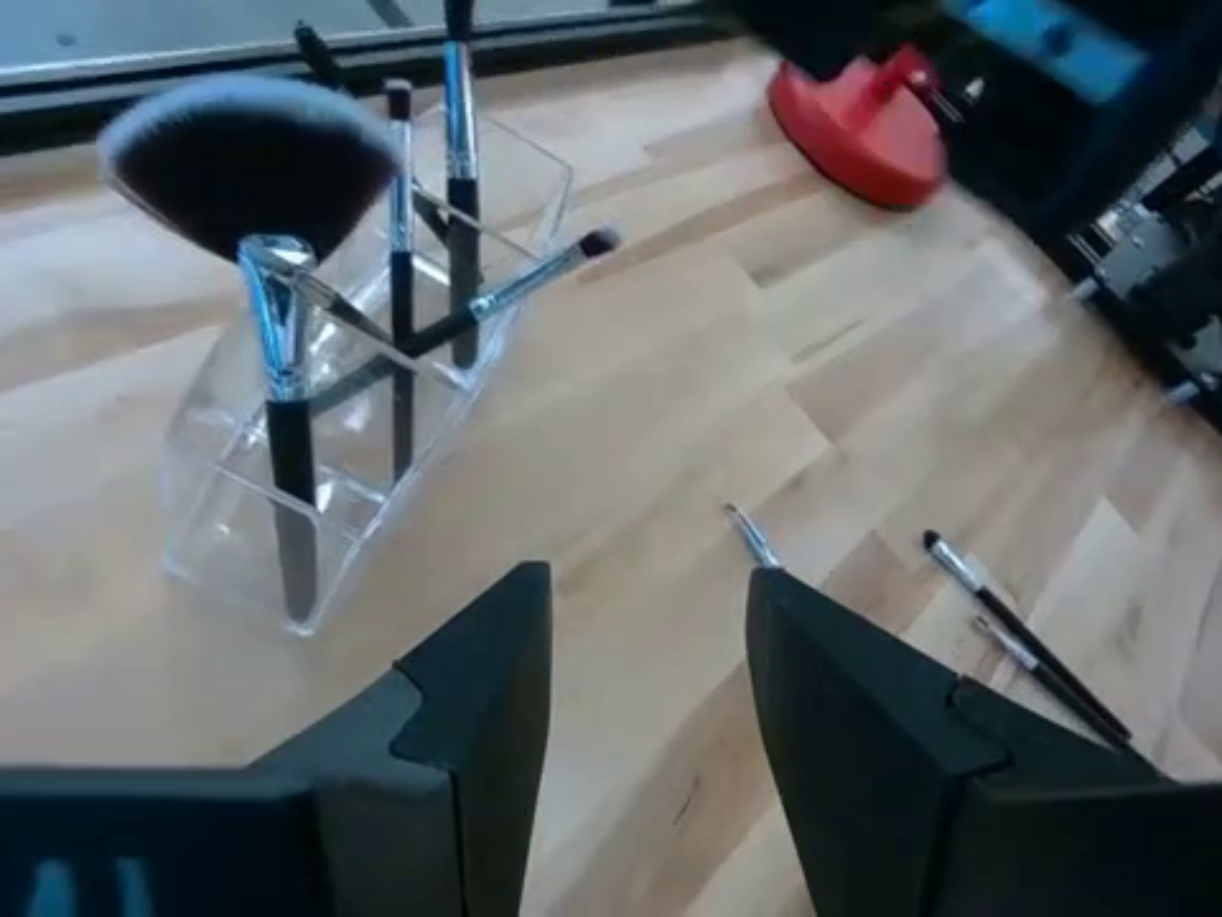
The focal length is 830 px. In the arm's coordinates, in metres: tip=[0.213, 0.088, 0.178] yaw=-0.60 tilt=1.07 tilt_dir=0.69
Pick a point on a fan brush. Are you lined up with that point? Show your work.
Fan brush: at (255, 189)
Where the gripper would land if lowered vertically: (357, 870)
Offset right in the picture ≈ -0.074 m
Offset up in the picture ≈ 0.126 m
Picture right, in the arm's axes = (cos(yaw), sin(yaw)) = (cos(-0.60), sin(-0.60)) = (0.825, -0.565)
Picture up, in the arm's axes = (-sin(yaw), cos(yaw)) = (0.565, 0.825)
Move = offset right × picture right + offset up × picture up = -0.074 × (0.825, -0.565) + 0.126 × (0.565, 0.825) = (0.010, 0.146) m
Target = tip + move = (0.213, 0.088) + (0.010, 0.146) = (0.223, 0.234) m
Distance to move = √(0.010² + 0.146²) = 0.146 m
Lined up (within 0.02 m)? 0.146 ≥ 0.02, so no
